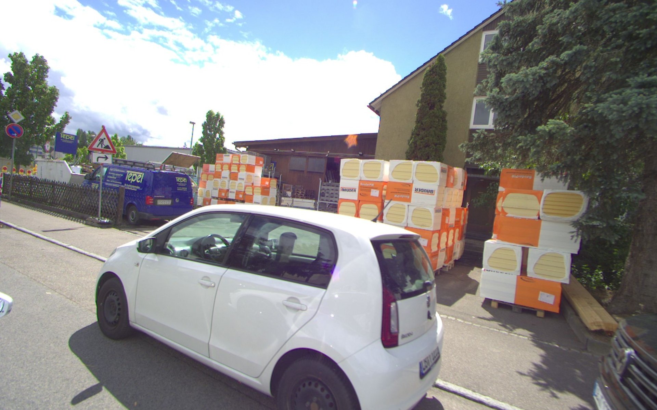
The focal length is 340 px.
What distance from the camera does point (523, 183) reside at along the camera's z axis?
7.02 m

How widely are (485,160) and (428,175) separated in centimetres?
151

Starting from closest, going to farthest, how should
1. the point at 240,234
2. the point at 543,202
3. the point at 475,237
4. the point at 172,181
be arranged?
the point at 240,234 < the point at 543,202 < the point at 172,181 < the point at 475,237

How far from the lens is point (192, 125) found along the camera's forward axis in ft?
90.0

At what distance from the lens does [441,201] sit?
300 inches

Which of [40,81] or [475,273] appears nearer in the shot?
[475,273]

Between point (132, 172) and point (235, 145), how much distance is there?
53.2 ft

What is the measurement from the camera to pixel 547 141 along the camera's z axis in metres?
4.34

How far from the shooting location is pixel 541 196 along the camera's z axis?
227 inches

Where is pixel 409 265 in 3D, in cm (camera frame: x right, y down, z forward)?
(75, 46, 316)

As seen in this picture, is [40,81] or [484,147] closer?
[484,147]

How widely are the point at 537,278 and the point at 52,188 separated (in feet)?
61.3

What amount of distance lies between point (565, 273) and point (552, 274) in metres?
0.18

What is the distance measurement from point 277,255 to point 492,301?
4.50 meters

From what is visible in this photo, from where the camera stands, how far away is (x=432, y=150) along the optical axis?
12.8 meters

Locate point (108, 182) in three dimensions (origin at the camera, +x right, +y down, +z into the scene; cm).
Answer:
(-816, -113, 1243)

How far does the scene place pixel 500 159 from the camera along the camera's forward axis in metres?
7.66

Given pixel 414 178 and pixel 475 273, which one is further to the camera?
pixel 475 273

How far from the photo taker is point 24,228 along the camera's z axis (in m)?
8.99

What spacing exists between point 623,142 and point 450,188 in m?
3.99

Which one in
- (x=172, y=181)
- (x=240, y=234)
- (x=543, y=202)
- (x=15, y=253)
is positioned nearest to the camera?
(x=240, y=234)

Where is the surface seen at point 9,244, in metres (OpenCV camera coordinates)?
(-6.65, 0.60, 6.99)

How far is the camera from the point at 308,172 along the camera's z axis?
23.9 metres
